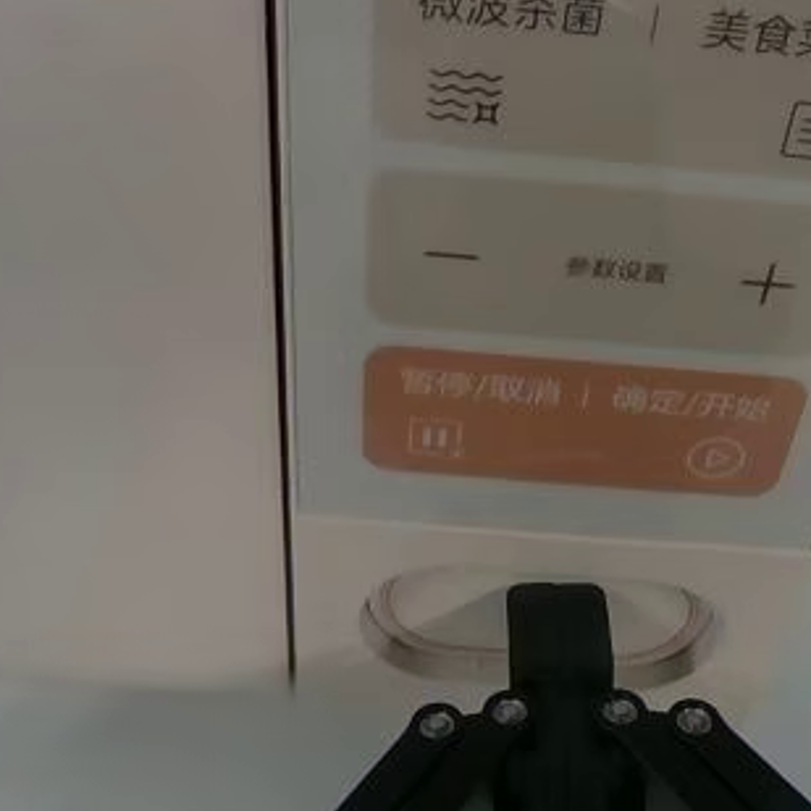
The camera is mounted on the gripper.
Could you tell me how long the orange key is in the real world? Use a full sentence. -> The estimated length of the orange key is 0.058 metres.
In the actual world, the pill-shaped button near x=431, y=615 is how far from the orange key near x=586, y=429? Use a full sentence. -> A string stretched from the pill-shaped button to the orange key would measure 0.048 metres.
